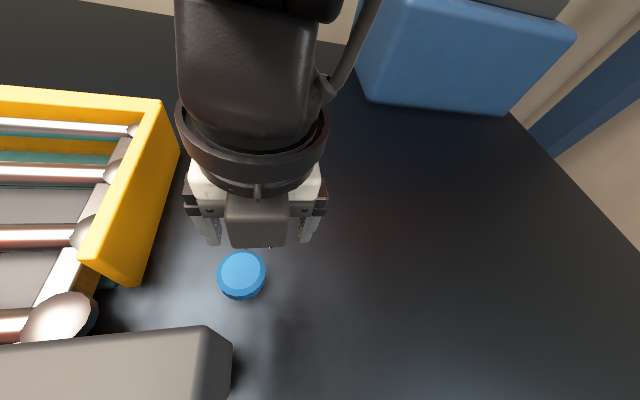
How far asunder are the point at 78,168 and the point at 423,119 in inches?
25.85

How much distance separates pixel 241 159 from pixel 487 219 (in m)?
0.491

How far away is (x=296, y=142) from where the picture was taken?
108 mm

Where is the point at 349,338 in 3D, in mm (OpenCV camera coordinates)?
(35, 166, 279)

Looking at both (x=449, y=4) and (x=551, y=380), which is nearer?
(x=551, y=380)

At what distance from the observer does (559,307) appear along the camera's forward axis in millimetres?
359

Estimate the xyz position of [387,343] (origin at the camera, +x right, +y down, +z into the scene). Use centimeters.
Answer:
(8.2, 17.5, 28.4)

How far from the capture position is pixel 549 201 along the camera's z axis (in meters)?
0.504

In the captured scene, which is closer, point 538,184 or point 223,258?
point 223,258

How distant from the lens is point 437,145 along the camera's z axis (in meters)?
0.543

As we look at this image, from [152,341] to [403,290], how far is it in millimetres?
291

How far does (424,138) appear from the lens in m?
0.549

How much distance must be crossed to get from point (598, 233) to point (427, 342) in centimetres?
48.1

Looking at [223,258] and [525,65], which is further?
[525,65]

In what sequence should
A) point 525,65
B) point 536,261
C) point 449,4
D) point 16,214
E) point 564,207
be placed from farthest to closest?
1. point 525,65
2. point 564,207
3. point 449,4
4. point 536,261
5. point 16,214

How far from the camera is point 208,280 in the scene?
286mm

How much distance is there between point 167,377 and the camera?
0.126 m

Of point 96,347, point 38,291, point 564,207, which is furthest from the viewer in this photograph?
point 564,207

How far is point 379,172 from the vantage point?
454mm

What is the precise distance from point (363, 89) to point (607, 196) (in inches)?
58.86

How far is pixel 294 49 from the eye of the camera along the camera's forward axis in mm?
73

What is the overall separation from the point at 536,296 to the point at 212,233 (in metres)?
0.473

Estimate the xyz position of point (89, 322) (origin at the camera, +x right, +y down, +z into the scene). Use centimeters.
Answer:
(-19.3, 10.3, 19.5)
